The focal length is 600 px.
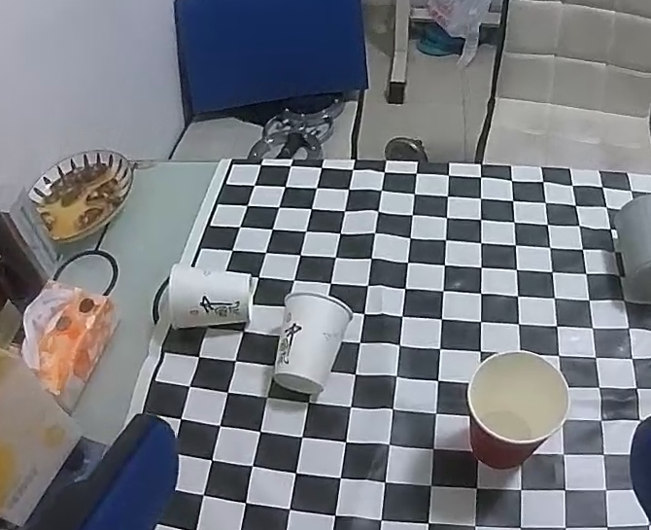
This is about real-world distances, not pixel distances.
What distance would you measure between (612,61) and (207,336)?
3.839 feet

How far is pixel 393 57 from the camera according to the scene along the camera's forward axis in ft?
7.52

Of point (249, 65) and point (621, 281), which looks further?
point (249, 65)

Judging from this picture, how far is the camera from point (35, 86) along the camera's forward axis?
837 mm

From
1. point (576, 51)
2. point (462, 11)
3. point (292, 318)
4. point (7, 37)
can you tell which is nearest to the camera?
point (292, 318)

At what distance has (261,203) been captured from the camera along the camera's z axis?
32.50 inches

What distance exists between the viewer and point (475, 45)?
7.611 ft

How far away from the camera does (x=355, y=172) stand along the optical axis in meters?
0.85

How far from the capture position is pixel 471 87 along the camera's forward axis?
2197mm

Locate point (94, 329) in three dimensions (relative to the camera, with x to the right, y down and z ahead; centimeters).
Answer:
(-27.4, 7.6, 66.8)

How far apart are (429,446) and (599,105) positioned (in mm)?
1134

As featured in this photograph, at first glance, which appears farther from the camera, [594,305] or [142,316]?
[142,316]

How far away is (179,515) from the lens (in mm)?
562

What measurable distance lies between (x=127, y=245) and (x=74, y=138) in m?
0.31

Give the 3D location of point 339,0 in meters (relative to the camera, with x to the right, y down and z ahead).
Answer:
(0.022, -0.638, 1.350)

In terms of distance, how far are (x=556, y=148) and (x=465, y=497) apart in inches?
39.20

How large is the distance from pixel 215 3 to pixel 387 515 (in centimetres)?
121.3

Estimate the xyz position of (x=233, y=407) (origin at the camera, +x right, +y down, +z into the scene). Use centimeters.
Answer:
(-10.2, 15.5, 63.7)

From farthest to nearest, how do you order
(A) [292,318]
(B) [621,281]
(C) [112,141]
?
(C) [112,141]
(B) [621,281]
(A) [292,318]

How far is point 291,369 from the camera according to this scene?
0.60 meters

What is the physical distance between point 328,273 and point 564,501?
0.38 m

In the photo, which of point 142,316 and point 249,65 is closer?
point 142,316

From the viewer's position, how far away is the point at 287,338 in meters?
0.62
